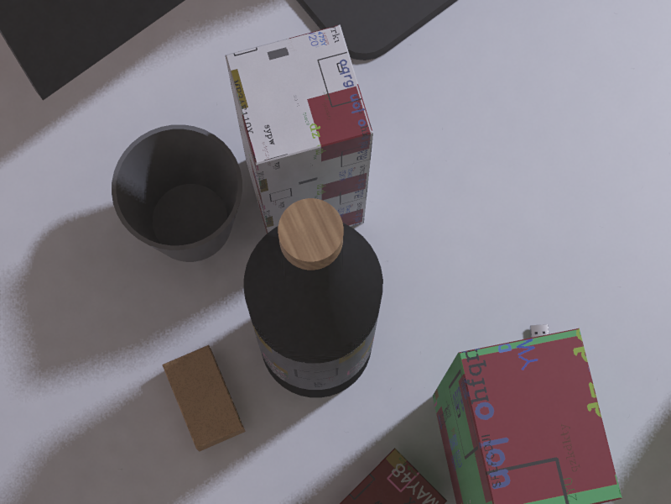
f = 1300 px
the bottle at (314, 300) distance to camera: 0.659 meters
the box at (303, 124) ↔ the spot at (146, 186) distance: 0.192 meters
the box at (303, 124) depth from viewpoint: 0.722 meters
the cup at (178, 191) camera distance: 0.909 meters
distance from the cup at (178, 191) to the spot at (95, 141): 0.071 meters
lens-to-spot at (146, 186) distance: 0.878 meters
